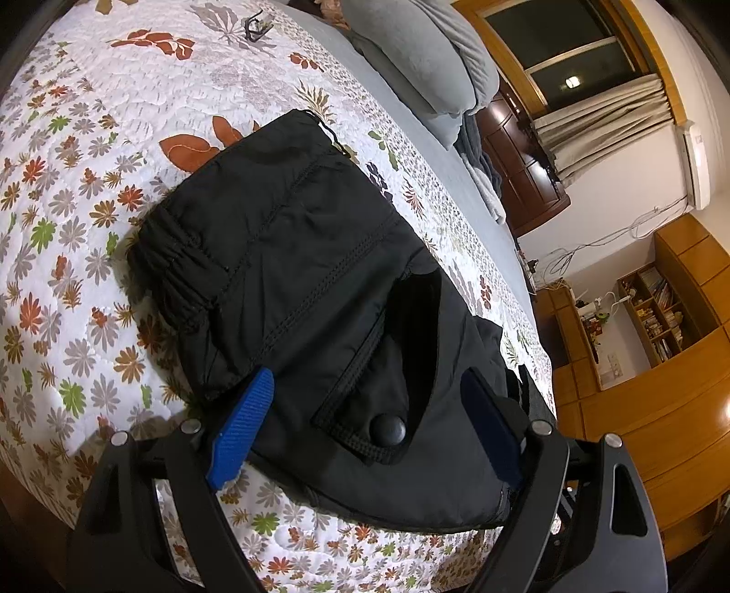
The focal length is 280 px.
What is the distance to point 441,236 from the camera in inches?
20.25

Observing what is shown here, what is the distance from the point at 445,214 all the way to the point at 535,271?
203.6 centimetres

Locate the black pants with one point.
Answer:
[292,256]

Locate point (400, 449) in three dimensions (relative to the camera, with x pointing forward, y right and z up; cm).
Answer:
(12.3, 1.7, -7.2)

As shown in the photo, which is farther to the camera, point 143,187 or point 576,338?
point 576,338

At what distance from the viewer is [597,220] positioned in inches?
68.56

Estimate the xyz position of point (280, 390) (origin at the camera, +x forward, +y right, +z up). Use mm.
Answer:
(111, -36, -38)

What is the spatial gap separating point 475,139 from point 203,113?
4.807 ft

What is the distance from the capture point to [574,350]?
1731 mm

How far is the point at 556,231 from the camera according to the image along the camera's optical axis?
1.908 metres

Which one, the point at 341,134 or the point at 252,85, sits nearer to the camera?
the point at 252,85

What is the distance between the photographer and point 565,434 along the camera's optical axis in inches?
54.25

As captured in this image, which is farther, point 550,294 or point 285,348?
point 550,294

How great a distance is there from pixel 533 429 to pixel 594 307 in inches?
103.66

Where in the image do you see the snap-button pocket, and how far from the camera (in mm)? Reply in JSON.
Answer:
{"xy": [388, 429], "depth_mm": 121}

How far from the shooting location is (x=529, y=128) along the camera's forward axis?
4.687 feet

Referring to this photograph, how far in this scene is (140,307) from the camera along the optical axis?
0.273 feet

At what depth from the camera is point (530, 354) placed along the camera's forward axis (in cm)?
72.5

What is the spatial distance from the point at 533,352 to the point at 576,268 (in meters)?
2.002
